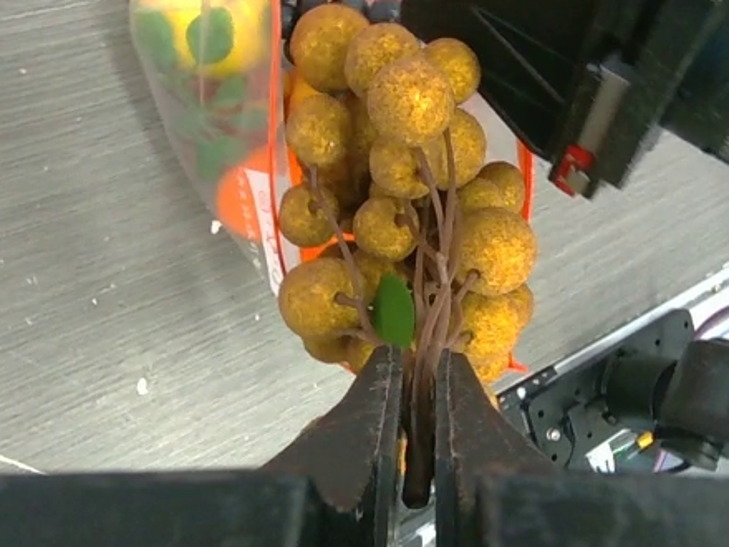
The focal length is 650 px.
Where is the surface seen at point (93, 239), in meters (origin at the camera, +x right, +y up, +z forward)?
(-0.155, 0.019, 0.388)

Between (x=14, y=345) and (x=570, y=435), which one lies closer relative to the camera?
(x=14, y=345)

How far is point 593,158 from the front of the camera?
0.182 meters

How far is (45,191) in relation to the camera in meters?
0.378

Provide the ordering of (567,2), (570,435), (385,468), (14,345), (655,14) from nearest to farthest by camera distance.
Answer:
(385,468) → (655,14) → (567,2) → (14,345) → (570,435)

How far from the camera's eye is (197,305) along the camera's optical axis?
0.411m

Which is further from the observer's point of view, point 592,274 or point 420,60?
point 592,274

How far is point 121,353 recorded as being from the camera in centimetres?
39.4

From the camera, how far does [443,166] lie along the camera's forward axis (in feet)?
0.585

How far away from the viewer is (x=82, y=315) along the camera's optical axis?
1.265 feet

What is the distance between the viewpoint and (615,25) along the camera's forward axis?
6.21 inches

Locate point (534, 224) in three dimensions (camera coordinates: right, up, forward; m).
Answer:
(0.136, 0.039, 0.512)

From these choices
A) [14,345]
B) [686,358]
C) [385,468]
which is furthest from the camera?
[686,358]

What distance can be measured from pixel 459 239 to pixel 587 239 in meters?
0.393

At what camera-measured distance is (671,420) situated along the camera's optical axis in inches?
17.23

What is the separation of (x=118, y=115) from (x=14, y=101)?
0.171 feet

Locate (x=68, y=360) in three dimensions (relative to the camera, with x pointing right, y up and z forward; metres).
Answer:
(-0.167, -0.050, 0.383)

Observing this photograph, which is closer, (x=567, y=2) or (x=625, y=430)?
(x=567, y=2)

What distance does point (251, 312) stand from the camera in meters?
0.424

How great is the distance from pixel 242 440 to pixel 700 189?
0.470m

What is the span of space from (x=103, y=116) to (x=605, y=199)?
1.276ft

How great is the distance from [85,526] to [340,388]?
42.0 cm
